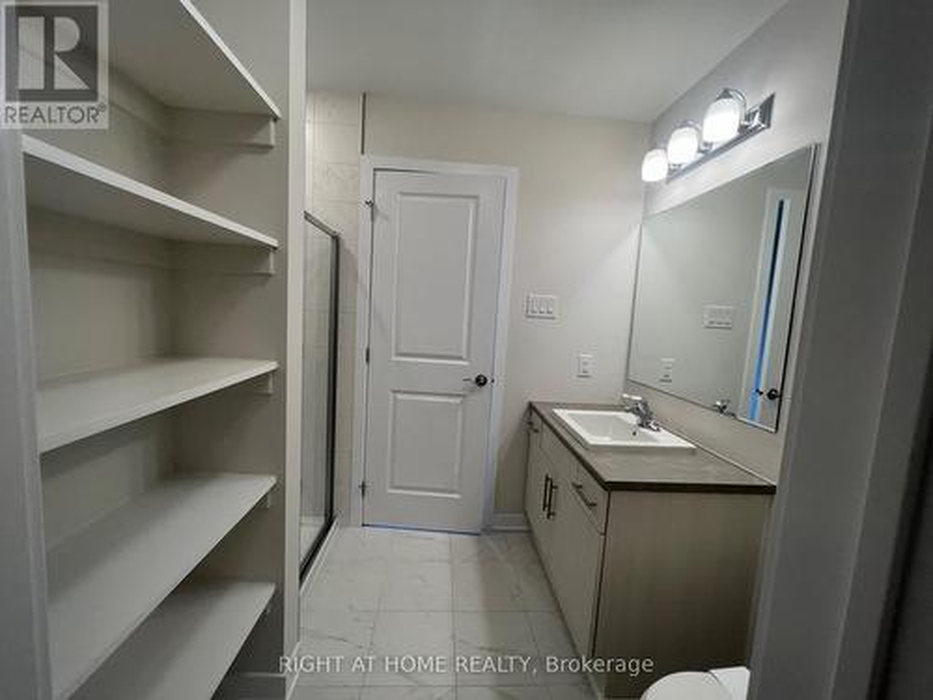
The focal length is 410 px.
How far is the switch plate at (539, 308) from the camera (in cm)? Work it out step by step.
Opposite edges: (524, 307), (557, 307)
Actual size ≈ 19.1 cm
Size in pixels = 557 - 524 = 33 px
Distance from the camera = focal length × actual size / size in pixels = 410 × 19.1 / 33 = 237.3 cm
